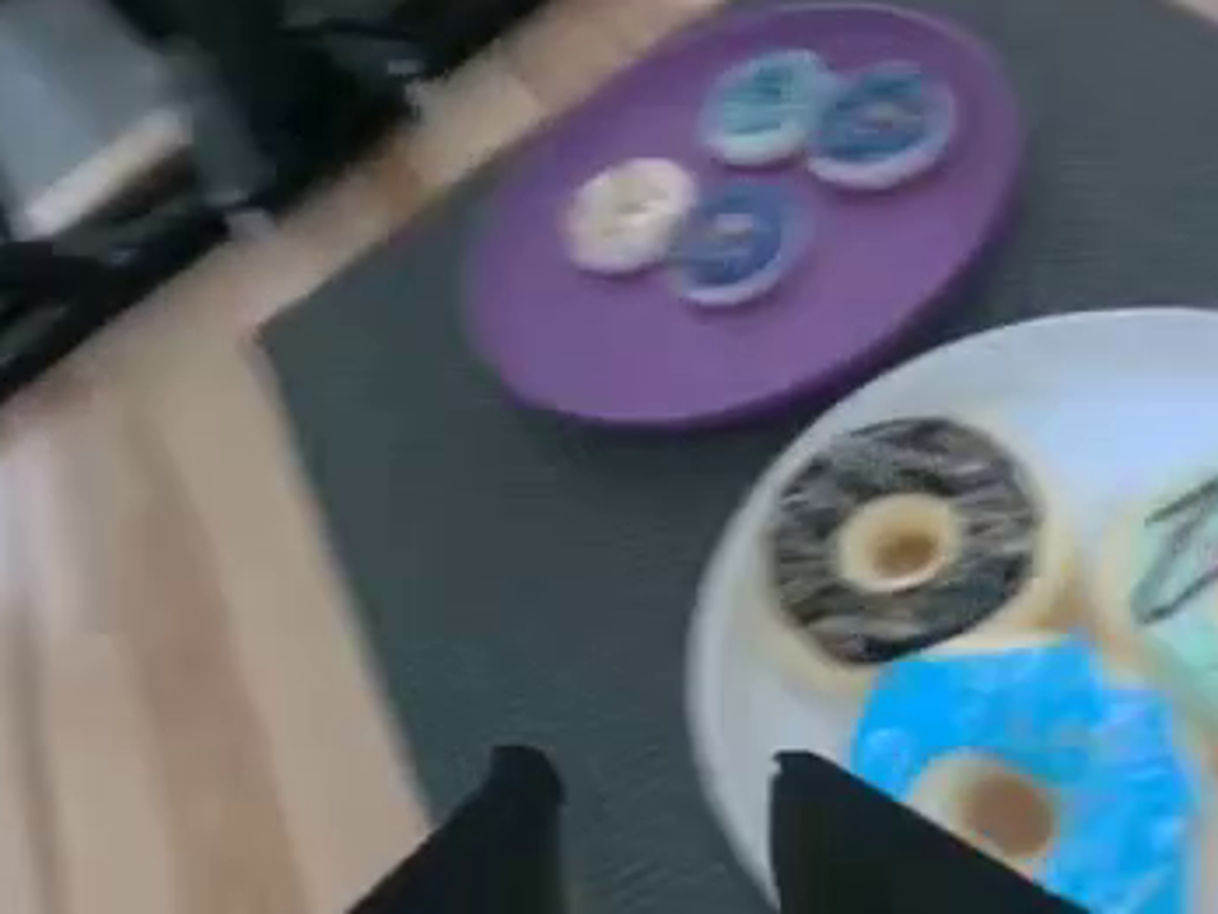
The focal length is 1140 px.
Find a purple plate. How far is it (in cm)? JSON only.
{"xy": [838, 295], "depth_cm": 37.6}
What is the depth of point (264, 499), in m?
0.466
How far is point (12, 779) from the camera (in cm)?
44.7
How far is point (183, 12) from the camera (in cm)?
51.6
